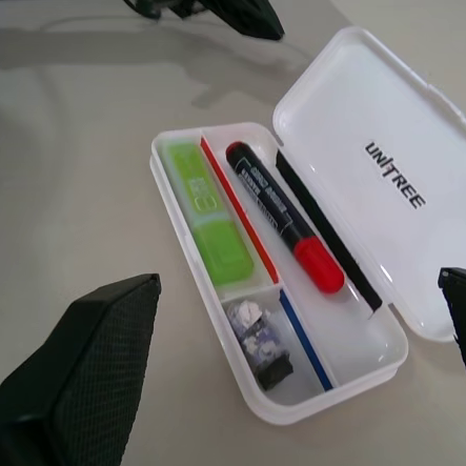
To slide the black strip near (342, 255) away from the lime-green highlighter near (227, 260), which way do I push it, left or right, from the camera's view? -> Right.
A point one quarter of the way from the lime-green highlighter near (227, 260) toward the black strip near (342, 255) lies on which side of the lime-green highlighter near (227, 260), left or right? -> Right.
